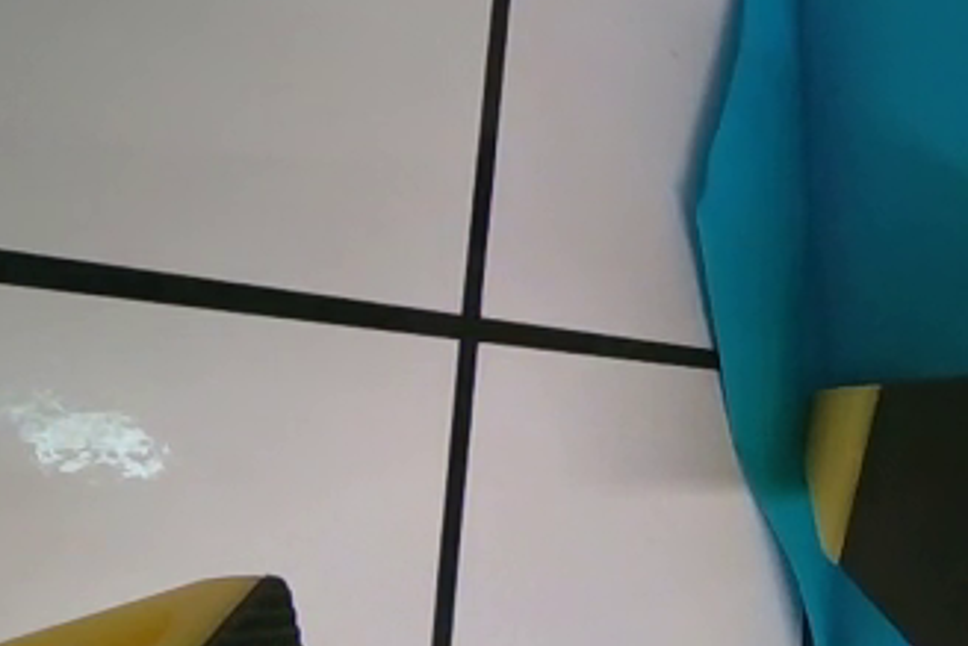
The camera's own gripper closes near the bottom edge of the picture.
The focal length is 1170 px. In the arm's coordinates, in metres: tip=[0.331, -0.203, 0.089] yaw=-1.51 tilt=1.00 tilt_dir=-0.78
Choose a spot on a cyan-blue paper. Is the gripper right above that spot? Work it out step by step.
Cyan-blue paper: at (910, 16)
Where the gripper would land: (155, 535)
Error right in the image ≈ 0.148 m
Error up in the image ≈ 0.095 m
Image right, in the arm's axes = (cos(yaw), sin(yaw)) = (cos(-1.51), sin(-1.51)) = (0.061, -0.998)
Image up, in the arm's axes = (-sin(yaw), cos(yaw)) = (0.998, 0.061)
Move = error right * image right + error up * image up = 0.148 * (0.061, -0.998) + 0.095 * (0.998, 0.061) = (0.104, -0.142) m
Goal = tip + move = (0.331, -0.203) + (0.104, -0.142) = (0.435, -0.345) m
Distance to move = sqrt(0.104^2 + (-0.142)^2) = 0.176 m
Lined up (within 0.02 m)? 0.176 >= 0.02, so no
